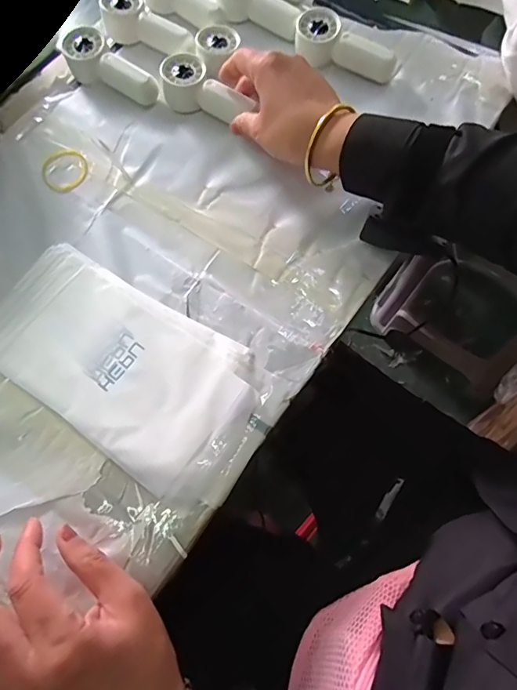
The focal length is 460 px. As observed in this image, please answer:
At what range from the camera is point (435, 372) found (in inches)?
43.93

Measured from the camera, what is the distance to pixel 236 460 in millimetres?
354

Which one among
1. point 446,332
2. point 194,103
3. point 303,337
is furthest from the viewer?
point 446,332

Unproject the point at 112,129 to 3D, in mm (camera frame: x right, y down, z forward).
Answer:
(-151, -222, 471)

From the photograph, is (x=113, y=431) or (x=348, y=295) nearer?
(x=113, y=431)

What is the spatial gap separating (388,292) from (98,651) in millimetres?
996

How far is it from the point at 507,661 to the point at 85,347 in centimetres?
34.6

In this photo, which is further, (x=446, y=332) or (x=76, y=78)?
(x=446, y=332)

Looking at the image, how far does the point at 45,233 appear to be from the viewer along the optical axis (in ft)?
1.437

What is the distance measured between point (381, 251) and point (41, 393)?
12.44 inches

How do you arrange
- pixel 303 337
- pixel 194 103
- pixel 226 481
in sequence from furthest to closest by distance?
pixel 194 103 > pixel 303 337 > pixel 226 481

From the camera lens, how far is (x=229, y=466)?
35.2 cm

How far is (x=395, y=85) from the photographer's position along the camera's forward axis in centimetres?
49.0

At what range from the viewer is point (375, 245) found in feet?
1.334

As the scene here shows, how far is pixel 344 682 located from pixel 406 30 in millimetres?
641

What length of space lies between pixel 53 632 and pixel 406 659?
0.710 ft

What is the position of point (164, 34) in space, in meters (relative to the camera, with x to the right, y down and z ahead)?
(-0.102, -0.336, 0.496)

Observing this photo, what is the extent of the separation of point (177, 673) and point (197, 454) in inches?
5.55

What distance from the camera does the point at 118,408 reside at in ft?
1.210

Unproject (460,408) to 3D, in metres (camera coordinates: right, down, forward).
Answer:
(0.484, 0.151, 1.093)

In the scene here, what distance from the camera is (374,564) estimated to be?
16.04 inches

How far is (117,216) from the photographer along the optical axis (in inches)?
17.26

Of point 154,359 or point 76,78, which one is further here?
point 76,78
